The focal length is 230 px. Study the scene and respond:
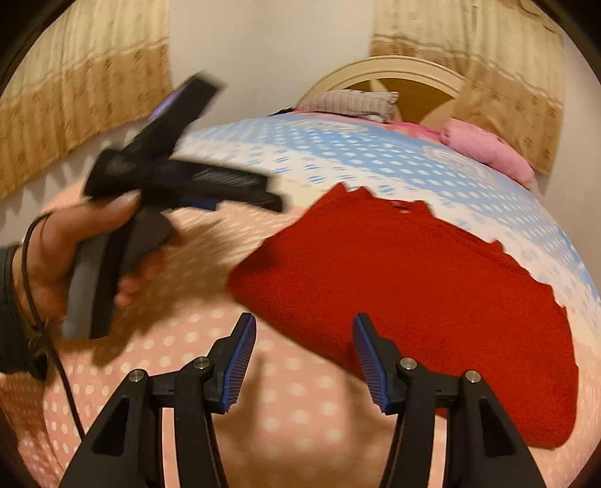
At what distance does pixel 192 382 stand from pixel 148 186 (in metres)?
0.108

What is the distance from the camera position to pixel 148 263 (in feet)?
0.469

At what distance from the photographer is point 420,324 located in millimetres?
169

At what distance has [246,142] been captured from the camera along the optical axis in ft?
1.963

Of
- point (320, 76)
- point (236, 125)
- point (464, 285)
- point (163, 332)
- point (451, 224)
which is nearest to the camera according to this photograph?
point (163, 332)

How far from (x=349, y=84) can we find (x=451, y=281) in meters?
1.811

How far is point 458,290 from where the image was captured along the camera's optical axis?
0.656 feet

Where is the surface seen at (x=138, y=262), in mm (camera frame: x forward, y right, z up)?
(137, -119, -3)

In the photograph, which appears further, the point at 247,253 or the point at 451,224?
the point at 451,224

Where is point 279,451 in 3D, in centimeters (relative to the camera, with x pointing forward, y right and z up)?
(9.7, -1.3, -10.8)

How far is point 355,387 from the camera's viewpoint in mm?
130

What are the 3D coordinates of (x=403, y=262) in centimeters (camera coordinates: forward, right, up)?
(22.6, 10.5, -0.4)

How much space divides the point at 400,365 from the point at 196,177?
0.465 ft

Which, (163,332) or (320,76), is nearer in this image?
(163,332)

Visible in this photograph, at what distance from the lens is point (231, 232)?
0.860 ft

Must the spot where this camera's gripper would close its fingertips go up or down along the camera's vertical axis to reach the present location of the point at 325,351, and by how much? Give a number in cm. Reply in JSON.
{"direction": "down", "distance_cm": 2.6}

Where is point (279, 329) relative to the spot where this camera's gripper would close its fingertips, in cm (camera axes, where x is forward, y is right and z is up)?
(3.6, -1.8, -1.5)

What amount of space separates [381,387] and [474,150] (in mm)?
1234

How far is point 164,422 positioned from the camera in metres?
0.100

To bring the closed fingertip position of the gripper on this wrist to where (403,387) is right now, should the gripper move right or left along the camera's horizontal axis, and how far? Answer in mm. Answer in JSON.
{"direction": "right", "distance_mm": 33}

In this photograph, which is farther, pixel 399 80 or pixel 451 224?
pixel 399 80

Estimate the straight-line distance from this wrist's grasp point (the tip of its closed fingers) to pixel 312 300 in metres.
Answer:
0.048

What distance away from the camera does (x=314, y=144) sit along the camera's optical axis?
1.946 ft

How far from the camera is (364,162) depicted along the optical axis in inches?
19.49

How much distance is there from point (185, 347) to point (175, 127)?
157 millimetres

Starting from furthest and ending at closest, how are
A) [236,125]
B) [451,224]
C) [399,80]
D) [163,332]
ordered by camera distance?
[399,80], [236,125], [451,224], [163,332]

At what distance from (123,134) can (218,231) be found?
1654 mm
